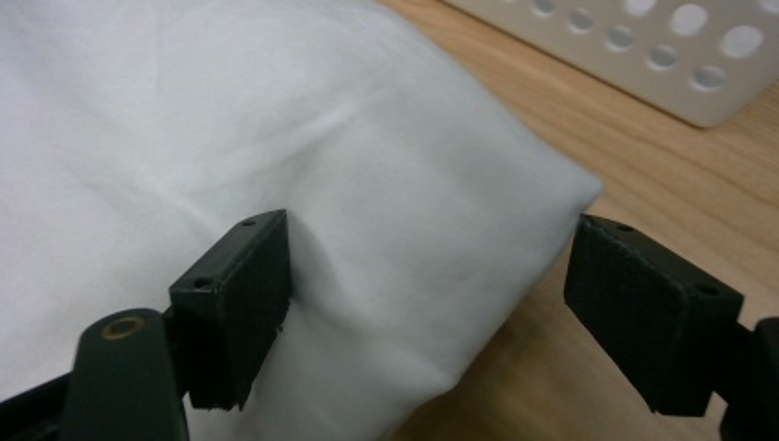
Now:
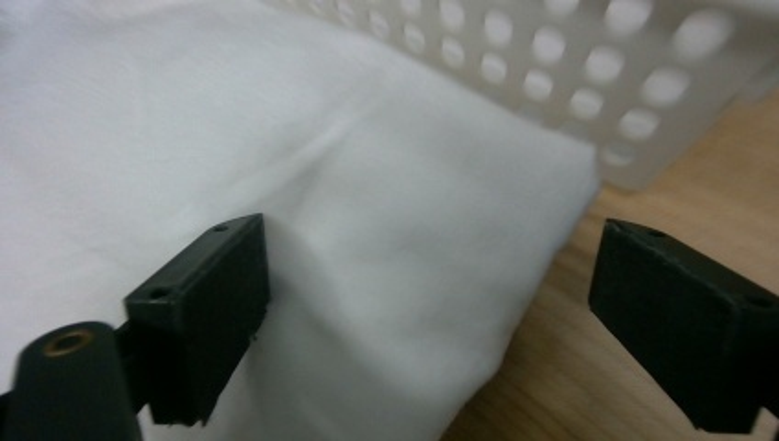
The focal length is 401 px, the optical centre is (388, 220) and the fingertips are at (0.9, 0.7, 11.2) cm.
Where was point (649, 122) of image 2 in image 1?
[753, 38]
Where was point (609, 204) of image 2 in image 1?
[681, 137]
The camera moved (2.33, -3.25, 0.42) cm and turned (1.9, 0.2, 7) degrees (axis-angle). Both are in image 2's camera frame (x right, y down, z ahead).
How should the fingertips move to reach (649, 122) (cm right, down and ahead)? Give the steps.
Match in image 1: (753, 38)
Lens distortion: small
Corrected for the turn = (753, 38) rotated by (-1.9, -0.2, -7) degrees = (721, 12)
Parallax in y = 12 − 122 = -110 px
Pixels from centre = 12 − 220 = -208 px
Depth = (focal length × move down − pixels from centre × move ahead) / parallax = (401 × (-3.25) − (-208) × 0.42) / (-110) = (-1303.25 − (-87.36)) / (-110) = -1215.89 / (-110) = 11.1 cm
Right of the camera = (x − centre x) × depth / focal length = (649 − 388) × 11.1 / 401 = 7.2 cm
Down from the camera = (y − centre y) × depth / focal length = (122 − 220) × 11.1 / 401 = -2.7 cm
Offset = (right, down, depth) − fingertips = (7.2, -2.7, 11.1) − (0.9, 0.7, 11.2) = (6.3, -3.4, -0.1) cm
Is that point where the fingertips would close? no
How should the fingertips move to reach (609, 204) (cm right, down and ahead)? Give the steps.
Match in image 1: (681, 137)
Lens distortion: small
Corrected for the turn = (681, 137) rotated by (-1.9, -0.2, -7) degrees = (665, 116)
Parallax in y = 116 − 204 = -88 px
Pixels from centre = 116 − 220 = -104 px
Depth = (focal length × move down − pixels from centre × move ahead) / parallax = (401 × (-3.25) − (-104) × 0.42) / (-88) = (-1303.25 − (-43.68)) / (-88) = -1259.57 / (-88) = 14.3 cm
Right of the camera = (x − centre x) × depth / focal length = (609 − 388) × 14.3 / 401 = 7.9 cm
Down from the camera = (y − centre y) × depth / focal length = (204 − 220) × 14.3 / 401 = -0.6 cm
Offset = (right, down, depth) − fingertips = (7.9, -0.6, 14.3) − (0.9, 0.7, 11.2) = (7.0, -1.3, 3.1) cm
Is that point where the fingertips would close? no
